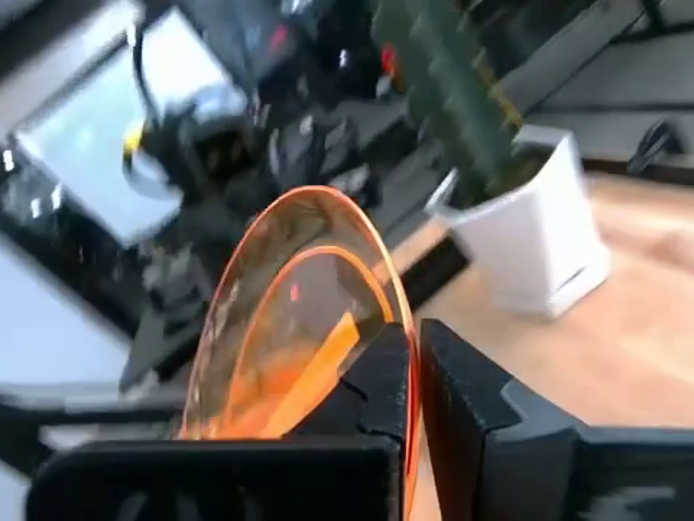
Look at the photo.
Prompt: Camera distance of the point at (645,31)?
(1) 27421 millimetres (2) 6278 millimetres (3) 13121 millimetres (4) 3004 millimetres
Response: 4

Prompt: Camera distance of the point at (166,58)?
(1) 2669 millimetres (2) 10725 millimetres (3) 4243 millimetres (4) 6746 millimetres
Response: 1

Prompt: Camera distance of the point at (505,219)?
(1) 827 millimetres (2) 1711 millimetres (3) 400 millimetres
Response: 3

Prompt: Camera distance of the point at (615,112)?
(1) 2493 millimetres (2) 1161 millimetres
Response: 1

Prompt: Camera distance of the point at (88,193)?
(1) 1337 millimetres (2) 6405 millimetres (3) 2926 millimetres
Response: 3

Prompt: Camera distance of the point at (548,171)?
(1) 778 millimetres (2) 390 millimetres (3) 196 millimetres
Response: 2

